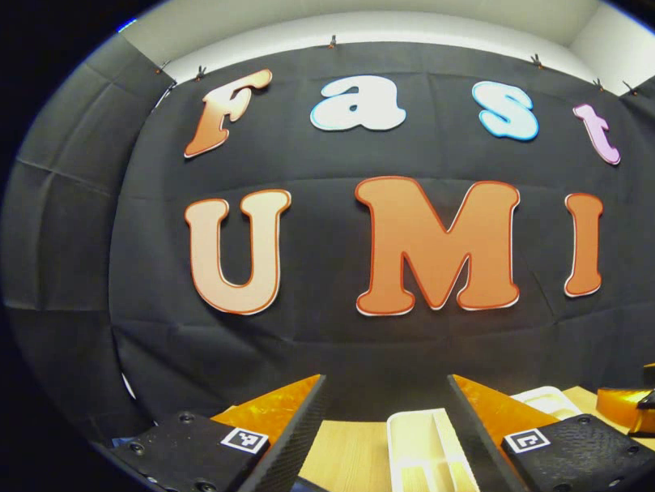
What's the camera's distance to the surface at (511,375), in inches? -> ~18.4 in.
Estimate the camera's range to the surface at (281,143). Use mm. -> ~573 mm.
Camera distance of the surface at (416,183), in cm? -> ~51.4 cm.
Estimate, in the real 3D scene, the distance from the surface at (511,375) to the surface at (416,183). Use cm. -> ~61.2 cm.
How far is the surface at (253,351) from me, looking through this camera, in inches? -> ~23.5 in.
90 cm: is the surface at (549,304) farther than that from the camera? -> No.
